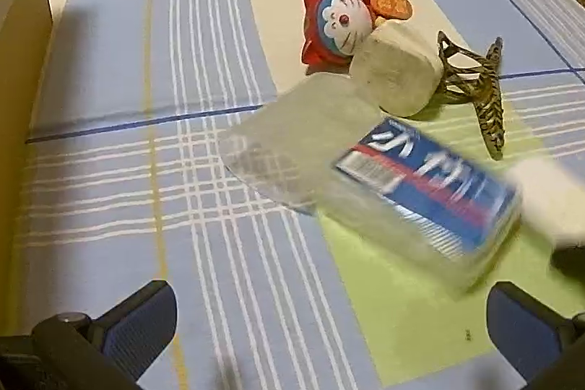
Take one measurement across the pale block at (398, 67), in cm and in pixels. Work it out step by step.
Physical size ≈ 5.0 cm
Endpoints: (361, 43), (435, 90)
Size in the image = √((435 − 361)² + (90 − 43)²) = 88 px
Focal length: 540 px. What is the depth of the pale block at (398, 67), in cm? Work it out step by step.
Depth = focal length × physical size ÷ size in the image = 540 × 5.0 ÷ 88 = 30.7 cm
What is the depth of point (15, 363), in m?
0.079
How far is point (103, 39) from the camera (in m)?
0.341
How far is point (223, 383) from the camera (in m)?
0.194
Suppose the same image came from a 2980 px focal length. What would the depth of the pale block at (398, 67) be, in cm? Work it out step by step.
Depth = focal length × physical size ÷ size in the image = 2980 × 5.0 ÷ 88 = 169.3 cm
